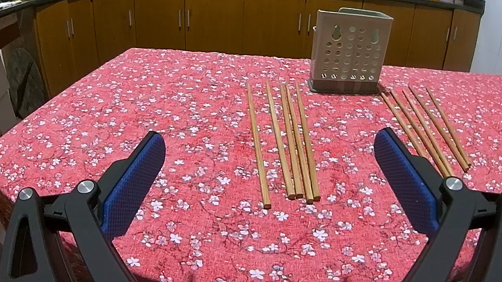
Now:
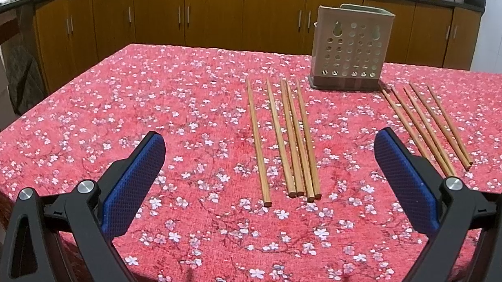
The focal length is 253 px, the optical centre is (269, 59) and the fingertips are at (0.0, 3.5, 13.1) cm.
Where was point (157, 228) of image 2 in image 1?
[159, 230]
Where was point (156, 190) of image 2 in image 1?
[157, 193]
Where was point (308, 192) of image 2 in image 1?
[307, 194]
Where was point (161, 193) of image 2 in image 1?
[162, 196]
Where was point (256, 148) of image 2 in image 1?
[256, 151]
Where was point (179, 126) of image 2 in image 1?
[180, 130]
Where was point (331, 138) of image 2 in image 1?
[330, 141]
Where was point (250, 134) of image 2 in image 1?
[250, 138]
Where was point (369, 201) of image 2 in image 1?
[368, 203]
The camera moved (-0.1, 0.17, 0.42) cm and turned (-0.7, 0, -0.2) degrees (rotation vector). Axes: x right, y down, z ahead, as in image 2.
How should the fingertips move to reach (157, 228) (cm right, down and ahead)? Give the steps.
In image 1: (159, 230)
Lens distortion: too large to triangulate
Estimated depth ≈ 15.9 cm
Right of the camera ≈ -9.3 cm
Down from the camera ≈ 14.0 cm
Offset = (right, down, depth) - fingertips = (-9.3, 14.0, 15.9) - (0.0, 3.5, 13.1) = (-9.3, 10.5, 2.8) cm
Is that point where the fingertips would close? no
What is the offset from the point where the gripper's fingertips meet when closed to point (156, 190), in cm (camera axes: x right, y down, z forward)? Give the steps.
In image 1: (157, 193)
Lens distortion: too large to triangulate
Estimated depth ≈ 19.8 cm
Right of the camera ≈ -10.7 cm
Down from the camera ≈ 12.4 cm
Offset = (right, down, depth) - fingertips = (-10.7, 12.4, 19.8) - (0.0, 3.5, 13.1) = (-10.7, 8.9, 6.7) cm
Is that point where the fingertips would close? no
